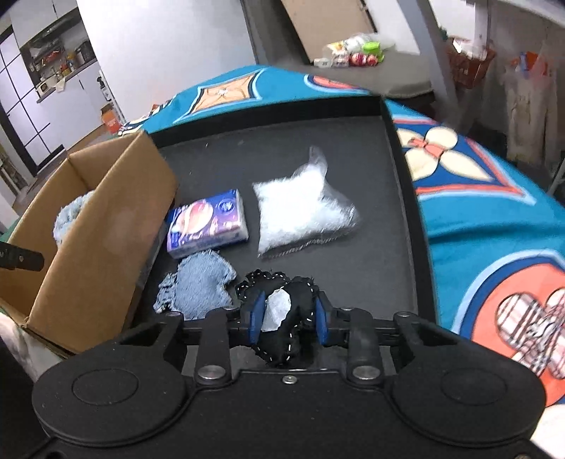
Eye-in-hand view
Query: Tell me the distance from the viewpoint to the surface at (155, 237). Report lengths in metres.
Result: 0.216 m or so.
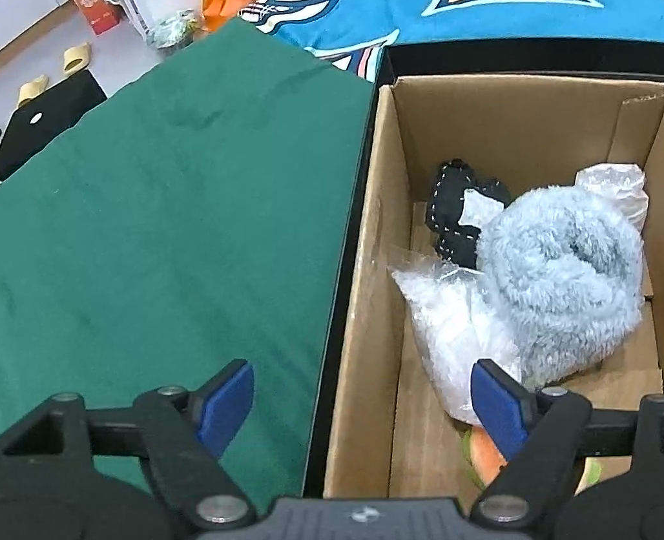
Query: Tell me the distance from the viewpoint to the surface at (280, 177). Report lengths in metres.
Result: 0.360 m or so.
